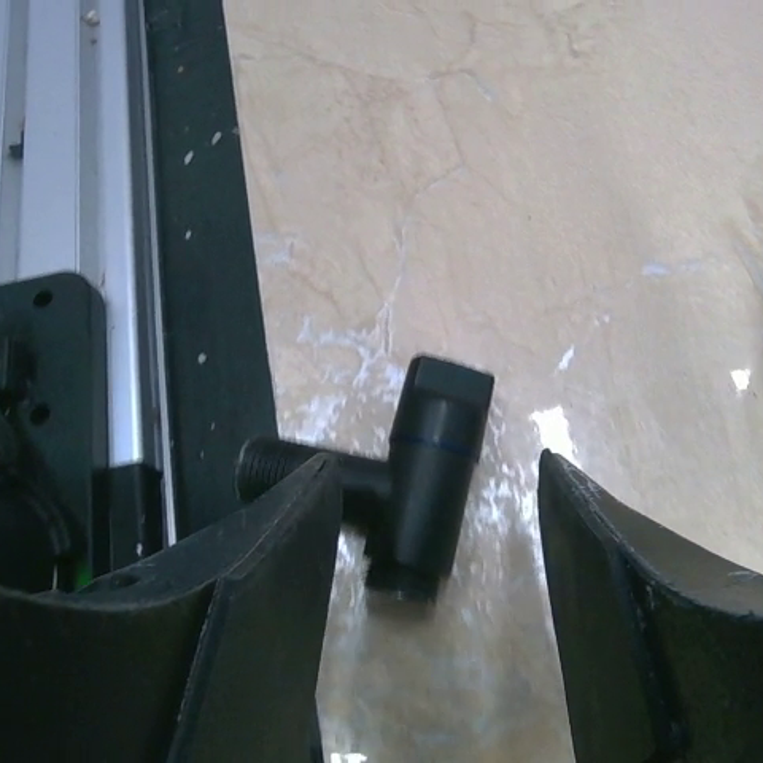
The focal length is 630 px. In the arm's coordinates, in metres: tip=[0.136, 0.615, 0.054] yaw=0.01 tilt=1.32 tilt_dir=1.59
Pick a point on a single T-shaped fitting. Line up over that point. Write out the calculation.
Single T-shaped fitting: at (434, 461)
Spot straight below the gripper: (440, 483)
Gap right in the image ≈ -0.002 m
Gap up in the image ≈ 0.006 m
Image right, in the arm's axes = (cos(yaw), sin(yaw)) = (cos(0.01), sin(0.01)) = (1.000, 0.010)
Image up, in the arm's axes = (-sin(yaw), cos(yaw)) = (-0.010, 1.000)
Move = gap right × image right + gap up × image up = -0.002 × (1.000, 0.010) + 0.006 × (-0.010, 1.000) = (-0.002, 0.006) m
Goal = tip + move = (0.136, 0.615) + (-0.002, 0.006) = (0.134, 0.621) m
Distance to move = √((-0.002)² + 0.006²) = 0.006 m
Lined up to begin with (within 0.02 m)? 0.006 < 0.02, so yes
